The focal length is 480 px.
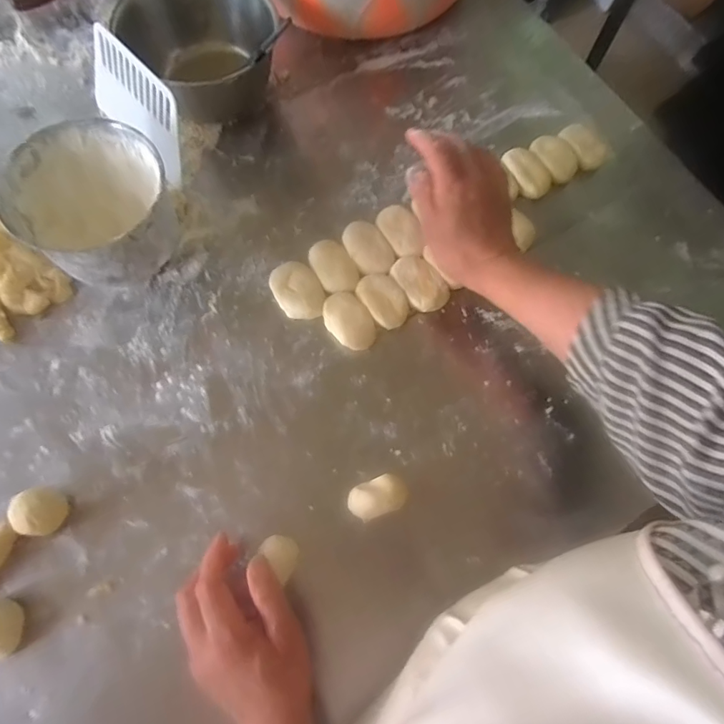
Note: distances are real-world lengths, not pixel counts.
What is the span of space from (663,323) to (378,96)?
460 millimetres

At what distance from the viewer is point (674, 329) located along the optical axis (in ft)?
1.117

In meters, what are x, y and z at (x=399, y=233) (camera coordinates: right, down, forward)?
(0.042, -0.143, 0.533)

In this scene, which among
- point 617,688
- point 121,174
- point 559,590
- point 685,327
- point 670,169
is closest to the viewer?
point 617,688

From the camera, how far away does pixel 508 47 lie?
25.02 inches

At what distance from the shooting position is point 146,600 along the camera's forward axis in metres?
0.429

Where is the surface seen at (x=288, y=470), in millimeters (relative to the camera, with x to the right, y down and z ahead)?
(-72, 106, 468)

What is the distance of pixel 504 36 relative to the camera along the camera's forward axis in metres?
0.639

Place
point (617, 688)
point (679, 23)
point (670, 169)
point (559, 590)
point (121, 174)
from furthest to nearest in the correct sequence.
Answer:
point (679, 23) > point (670, 169) > point (121, 174) > point (559, 590) > point (617, 688)

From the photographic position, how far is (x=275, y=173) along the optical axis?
0.578m

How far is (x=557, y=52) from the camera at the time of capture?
2.086 ft

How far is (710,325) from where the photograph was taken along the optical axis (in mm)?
331

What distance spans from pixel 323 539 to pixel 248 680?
0.126 m

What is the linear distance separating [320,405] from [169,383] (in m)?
0.155

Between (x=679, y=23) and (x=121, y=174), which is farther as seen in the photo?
(x=679, y=23)

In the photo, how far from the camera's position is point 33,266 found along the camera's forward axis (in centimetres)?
50.1

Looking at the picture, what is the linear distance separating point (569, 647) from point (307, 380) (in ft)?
1.105

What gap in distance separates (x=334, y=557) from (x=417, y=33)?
661mm

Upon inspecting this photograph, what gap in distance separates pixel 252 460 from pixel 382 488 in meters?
0.134

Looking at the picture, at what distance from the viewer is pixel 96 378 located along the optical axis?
490mm

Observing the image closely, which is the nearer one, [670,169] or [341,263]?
[341,263]

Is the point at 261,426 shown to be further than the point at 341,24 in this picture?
No

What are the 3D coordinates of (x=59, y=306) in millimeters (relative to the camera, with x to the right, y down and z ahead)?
(-321, -59, 509)
